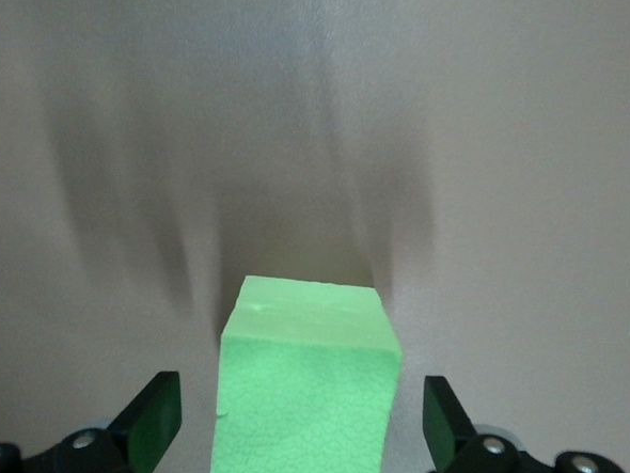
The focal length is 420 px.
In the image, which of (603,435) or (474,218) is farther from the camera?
(603,435)

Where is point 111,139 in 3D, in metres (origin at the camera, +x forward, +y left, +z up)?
(0.178, 0.086, 0.041)

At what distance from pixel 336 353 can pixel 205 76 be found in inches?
4.88

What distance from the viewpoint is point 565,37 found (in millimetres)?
173

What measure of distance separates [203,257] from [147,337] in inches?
1.89

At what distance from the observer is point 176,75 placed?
17.4 centimetres

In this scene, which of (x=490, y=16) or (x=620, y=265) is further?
(x=620, y=265)

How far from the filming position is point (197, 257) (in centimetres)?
18.9

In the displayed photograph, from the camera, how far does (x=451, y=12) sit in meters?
0.170

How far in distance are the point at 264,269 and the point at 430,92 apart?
0.352ft

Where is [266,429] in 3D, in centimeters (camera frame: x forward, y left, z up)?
(13.9, 1.6, -6.5)

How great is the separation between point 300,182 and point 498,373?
136 mm

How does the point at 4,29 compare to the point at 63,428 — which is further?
the point at 63,428

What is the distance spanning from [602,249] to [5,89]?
273 millimetres

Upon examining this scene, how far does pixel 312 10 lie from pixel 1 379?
0.722 feet

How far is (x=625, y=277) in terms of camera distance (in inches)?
7.64

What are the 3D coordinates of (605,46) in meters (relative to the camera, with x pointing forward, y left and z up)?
(0.173, -0.125, 0.082)

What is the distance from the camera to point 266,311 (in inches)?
6.05

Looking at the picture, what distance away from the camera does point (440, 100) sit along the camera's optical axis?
17.7 cm

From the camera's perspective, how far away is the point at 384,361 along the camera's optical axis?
135 millimetres

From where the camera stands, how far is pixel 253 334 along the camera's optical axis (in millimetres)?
135
